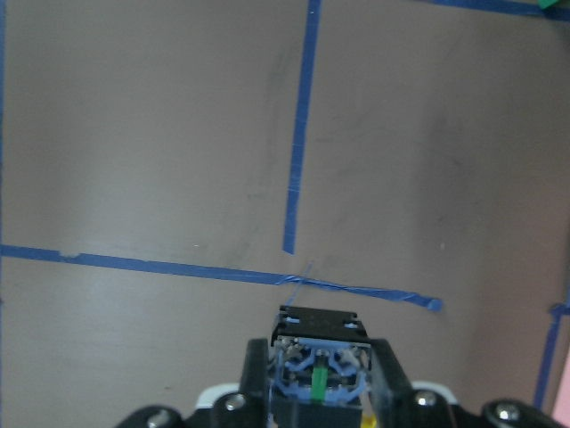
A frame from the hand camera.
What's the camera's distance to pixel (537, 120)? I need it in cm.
33.3 cm
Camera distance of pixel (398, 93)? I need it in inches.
12.9 in
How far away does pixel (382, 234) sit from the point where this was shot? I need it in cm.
34.5 cm
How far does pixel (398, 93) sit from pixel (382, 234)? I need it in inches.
4.5 in
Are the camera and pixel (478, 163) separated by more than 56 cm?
no
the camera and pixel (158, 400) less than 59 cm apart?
yes
